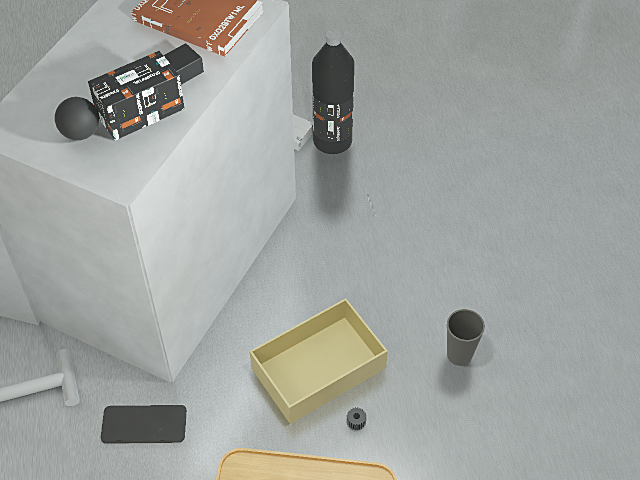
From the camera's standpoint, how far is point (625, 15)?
2.557m

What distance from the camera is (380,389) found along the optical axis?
1.940 metres

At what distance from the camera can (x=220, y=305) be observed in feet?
6.676

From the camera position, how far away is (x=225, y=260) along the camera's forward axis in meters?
1.968

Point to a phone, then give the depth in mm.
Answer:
[144, 424], 1890 mm

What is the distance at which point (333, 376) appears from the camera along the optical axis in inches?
76.92

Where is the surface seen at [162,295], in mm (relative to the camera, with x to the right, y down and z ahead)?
(-268, 94, 1756)

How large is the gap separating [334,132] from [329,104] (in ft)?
0.283

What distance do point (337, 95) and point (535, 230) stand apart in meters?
0.500

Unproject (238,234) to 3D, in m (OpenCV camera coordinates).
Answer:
(-0.156, -0.011, 1.980)

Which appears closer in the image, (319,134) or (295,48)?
(319,134)

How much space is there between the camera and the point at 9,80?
243.2cm

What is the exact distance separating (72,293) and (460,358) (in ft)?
2.378

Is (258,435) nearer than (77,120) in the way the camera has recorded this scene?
No

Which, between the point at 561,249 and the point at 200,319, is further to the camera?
the point at 561,249

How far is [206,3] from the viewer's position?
1.760m

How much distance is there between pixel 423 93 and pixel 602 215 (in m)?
0.507

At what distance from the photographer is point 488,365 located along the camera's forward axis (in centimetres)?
197.0

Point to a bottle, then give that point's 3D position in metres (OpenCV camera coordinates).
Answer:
[333,96], at (0.028, -0.298, 2.145)
